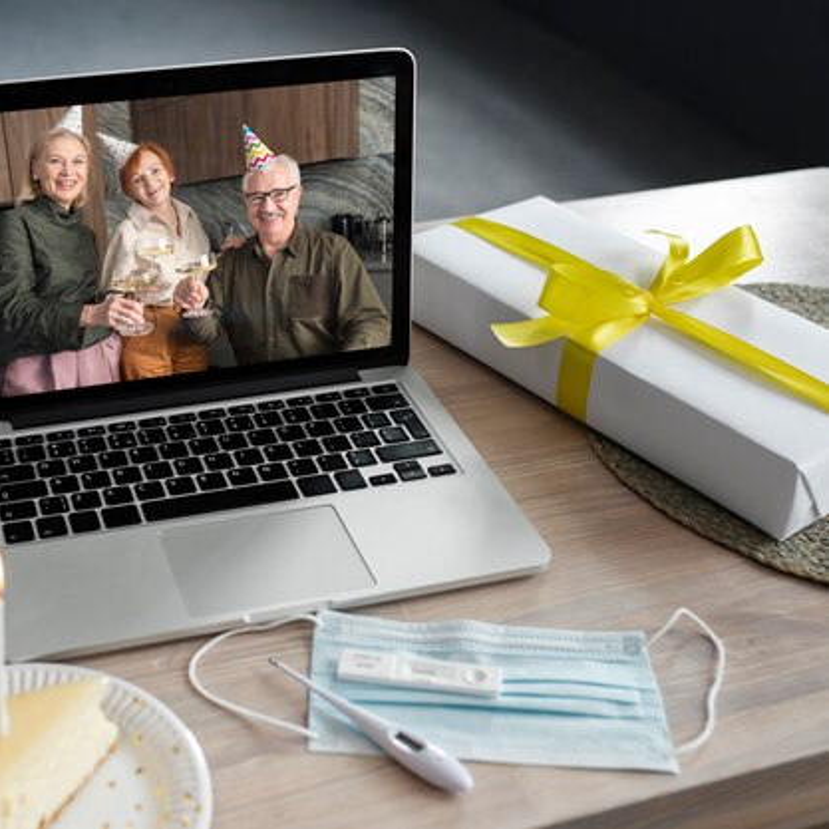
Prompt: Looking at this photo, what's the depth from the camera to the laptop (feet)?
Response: approx. 4 feet

